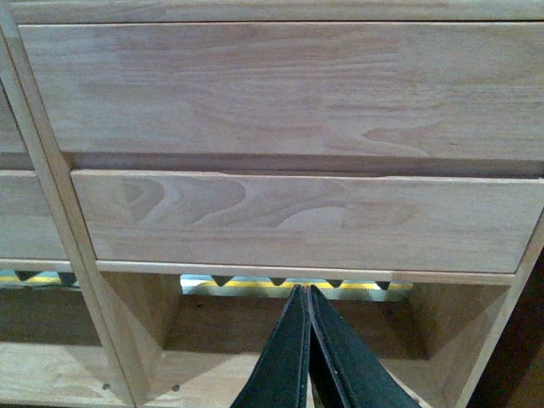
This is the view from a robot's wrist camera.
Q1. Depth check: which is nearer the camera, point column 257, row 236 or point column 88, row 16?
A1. point column 88, row 16

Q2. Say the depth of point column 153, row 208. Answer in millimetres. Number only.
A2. 455

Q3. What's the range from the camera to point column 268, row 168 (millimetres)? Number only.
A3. 428

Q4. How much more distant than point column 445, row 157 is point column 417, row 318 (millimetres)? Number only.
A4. 414

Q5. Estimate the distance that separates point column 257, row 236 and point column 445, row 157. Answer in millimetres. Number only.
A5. 229

